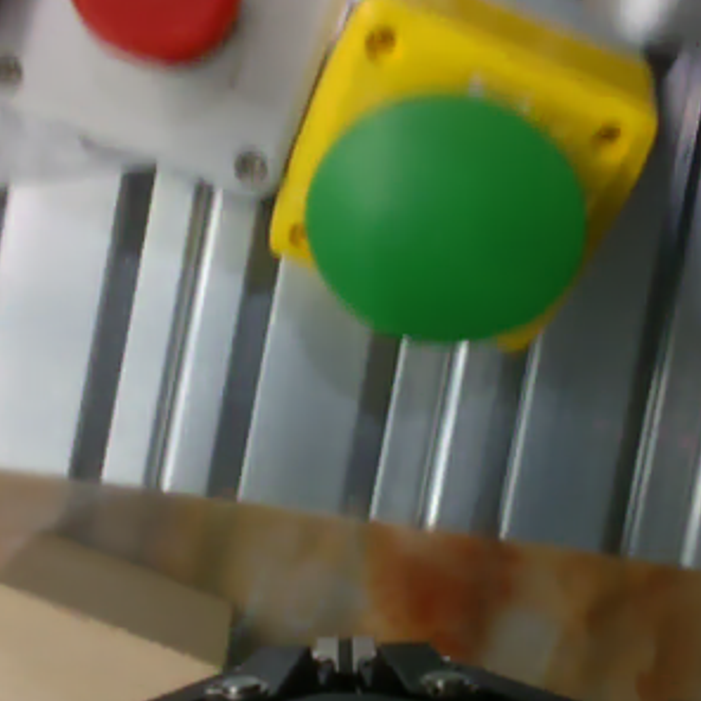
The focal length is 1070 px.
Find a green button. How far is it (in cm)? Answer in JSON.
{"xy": [446, 209], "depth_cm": 21.9}
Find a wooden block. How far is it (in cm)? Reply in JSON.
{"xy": [88, 635], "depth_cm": 25.6}
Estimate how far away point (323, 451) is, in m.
0.318
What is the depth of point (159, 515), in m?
0.313
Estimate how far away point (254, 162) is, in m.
0.248
